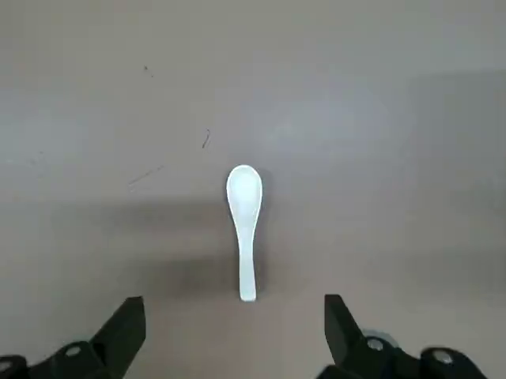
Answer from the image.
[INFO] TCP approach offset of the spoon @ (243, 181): 0.160 m
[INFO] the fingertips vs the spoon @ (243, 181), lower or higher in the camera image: lower
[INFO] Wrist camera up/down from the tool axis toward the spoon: up
